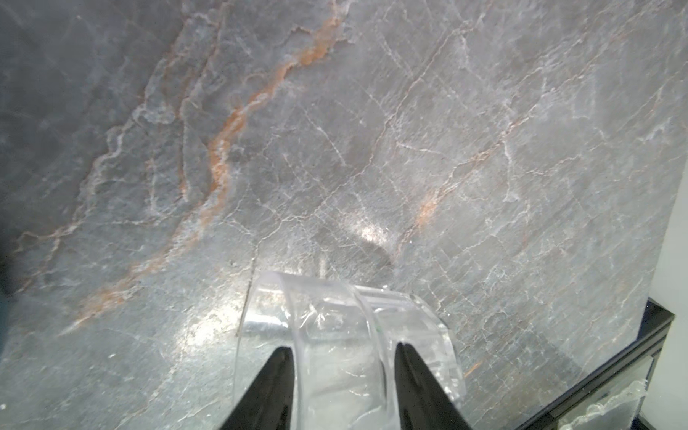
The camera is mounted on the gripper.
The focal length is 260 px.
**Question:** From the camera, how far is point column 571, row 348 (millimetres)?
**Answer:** 290 mm

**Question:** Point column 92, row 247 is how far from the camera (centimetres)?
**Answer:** 10.5 cm

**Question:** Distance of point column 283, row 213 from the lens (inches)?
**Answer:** 5.0 in

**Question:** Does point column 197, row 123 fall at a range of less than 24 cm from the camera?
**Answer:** yes

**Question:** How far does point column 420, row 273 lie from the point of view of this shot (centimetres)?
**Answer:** 17.1 cm

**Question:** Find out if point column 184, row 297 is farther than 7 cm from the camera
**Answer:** yes

